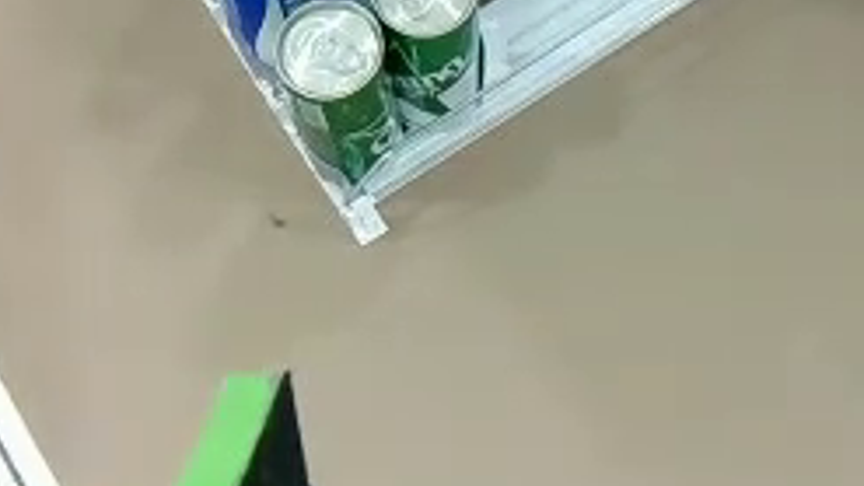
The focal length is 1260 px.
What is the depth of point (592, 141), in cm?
72.0
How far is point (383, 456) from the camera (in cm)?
64.1
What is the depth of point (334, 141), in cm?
62.4
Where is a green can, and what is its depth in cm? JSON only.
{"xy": [327, 47], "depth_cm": 58.0}
